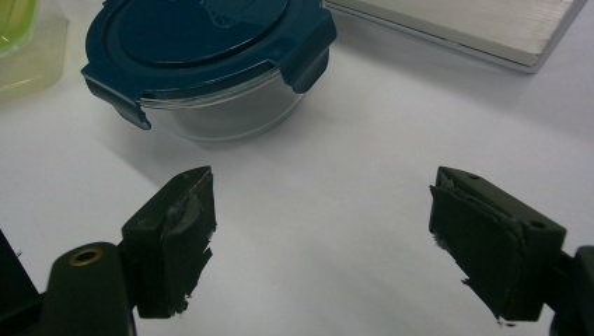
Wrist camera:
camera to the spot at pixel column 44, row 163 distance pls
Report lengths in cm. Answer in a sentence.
From the lens, the spot at pixel column 44, row 163 is about 22.6 cm away.
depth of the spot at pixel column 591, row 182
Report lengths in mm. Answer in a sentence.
The distance from the camera to the spot at pixel column 591, row 182 is 167 mm.
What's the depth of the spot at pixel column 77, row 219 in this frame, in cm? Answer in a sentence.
The estimated depth of the spot at pixel column 77, row 219 from the camera is 19.7 cm.
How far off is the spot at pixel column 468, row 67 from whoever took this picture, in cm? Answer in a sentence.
In this image, the depth of the spot at pixel column 468, row 67 is roughly 22.4 cm.
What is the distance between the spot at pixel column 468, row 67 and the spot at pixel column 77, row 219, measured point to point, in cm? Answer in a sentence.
A straight line from the spot at pixel column 468, row 67 to the spot at pixel column 77, row 219 would be 29.2 cm long.
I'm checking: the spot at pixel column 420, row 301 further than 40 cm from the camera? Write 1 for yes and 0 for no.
0
